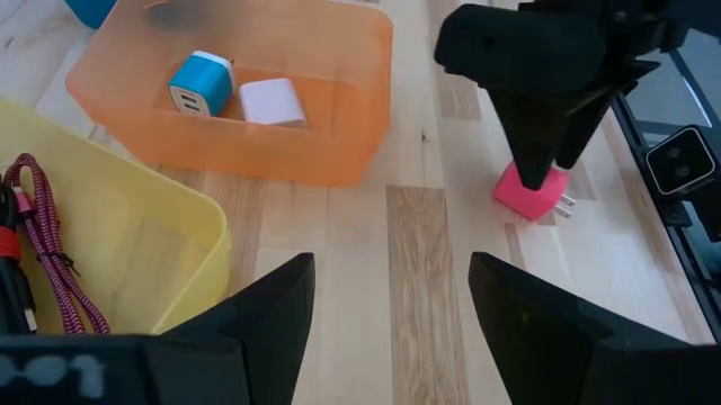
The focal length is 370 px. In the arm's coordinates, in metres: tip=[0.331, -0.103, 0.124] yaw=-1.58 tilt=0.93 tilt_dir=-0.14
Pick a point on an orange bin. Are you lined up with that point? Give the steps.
Orange bin: pixel (259, 149)
Spot straight below the gripper: (345, 354)
Offset right in the image ≈ -0.062 m
Offset up in the image ≈ 0.110 m
Image right, in the arm's axes = (cos(yaw), sin(yaw)) = (cos(-1.58), sin(-1.58)) = (-0.009, -1.000)
Image up, in the arm's axes = (-sin(yaw), cos(yaw)) = (1.000, -0.009)
Move = offset right · image right + offset up · image up = -0.062 · (-0.009, -1.000) + 0.110 · (1.000, -0.009) = (0.111, 0.061) m
Target = tip + move = (0.331, -0.103) + (0.111, 0.061) = (0.442, -0.042) m
Length of the move = √(0.111² + 0.061²) = 0.127 m
Lined up (within 0.02 m)? 0.127 ≥ 0.02, so no
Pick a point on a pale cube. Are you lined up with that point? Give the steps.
Pale cube: pixel (273, 101)
Spot straight below the gripper: (345, 354)
Offset right in the image ≈ -0.062 m
Offset up in the image ≈ 0.164 m
Image right, in the arm's axes = (cos(yaw), sin(yaw)) = (cos(-1.58), sin(-1.58)) = (-0.009, -1.000)
Image up, in the arm's axes = (-sin(yaw), cos(yaw)) = (1.000, -0.009)
Move = offset right · image right + offset up · image up = -0.062 · (-0.009, -1.000) + 0.164 · (1.000, -0.009) = (0.165, 0.061) m
Target = tip + move = (0.331, -0.103) + (0.165, 0.061) = (0.496, -0.042) m
Length of the move = √(0.165² + 0.061²) = 0.176 m
Lined up (within 0.02 m)? 0.176 ≥ 0.02, so no
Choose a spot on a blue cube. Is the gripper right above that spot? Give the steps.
Blue cube: pixel (202, 83)
Spot straight below the gripper: (345, 354)
Offset right in the image ≈ -0.111 m
Offset up in the image ≈ 0.166 m
Image right, in the arm's axes = (cos(yaw), sin(yaw)) = (cos(-1.58), sin(-1.58)) = (-0.009, -1.000)
Image up, in the arm's axes = (-sin(yaw), cos(yaw)) = (1.000, -0.009)
Move = offset right · image right + offset up · image up = -0.111 · (-0.009, -1.000) + 0.166 · (1.000, -0.009) = (0.167, 0.110) m
Target = tip + move = (0.331, -0.103) + (0.167, 0.110) = (0.498, 0.007) m
Length of the move = √(0.167² + 0.110²) = 0.200 m
Lined up (within 0.02 m)? 0.200 ≥ 0.02, so no
